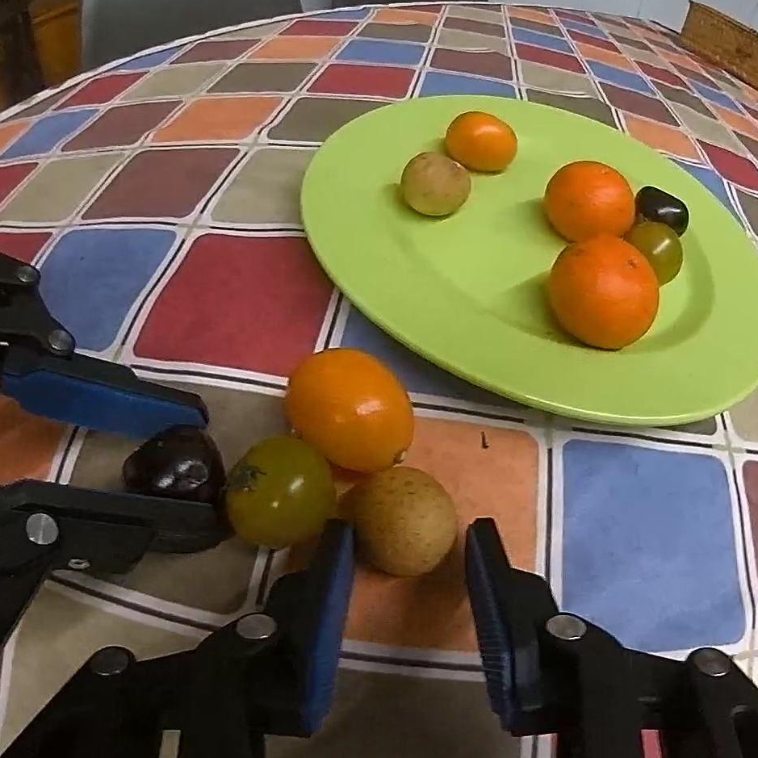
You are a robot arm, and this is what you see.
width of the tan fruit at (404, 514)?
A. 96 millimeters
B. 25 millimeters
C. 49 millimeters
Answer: B
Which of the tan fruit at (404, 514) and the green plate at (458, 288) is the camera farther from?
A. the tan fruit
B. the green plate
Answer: B
